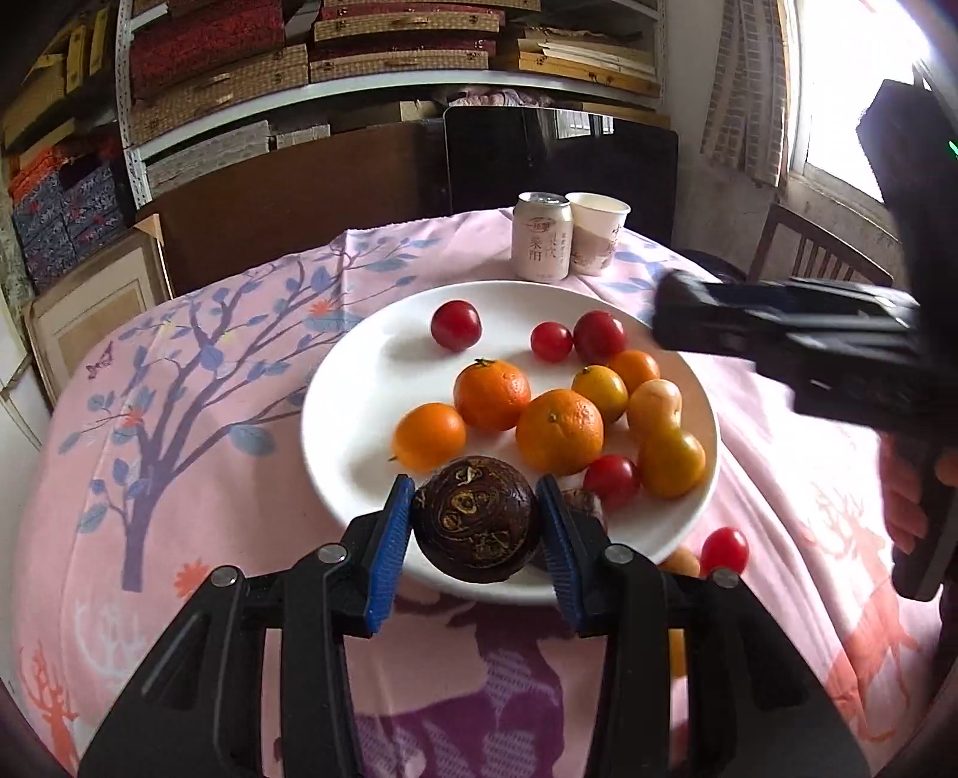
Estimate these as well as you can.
[request] i wonder if the dark purple passion fruit is wider than 8.9 centimeters
[reply] nope
[request] depth from camera for the drink can
[cm] Use a full sentence.
[reply] Relative to the camera, the drink can sits at a depth of 34.4 centimeters.
[request] Is the white plate or the dark purple passion fruit the nearer one? Use a full sentence.
[reply] Looking at the white plate and the dark purple passion fruit, the camera sits closer to the dark purple passion fruit.
[request] The paper cup is how far from the camera in cm? Use a full sentence.
[reply] The distance from the camera to the paper cup is 35.6 centimeters.
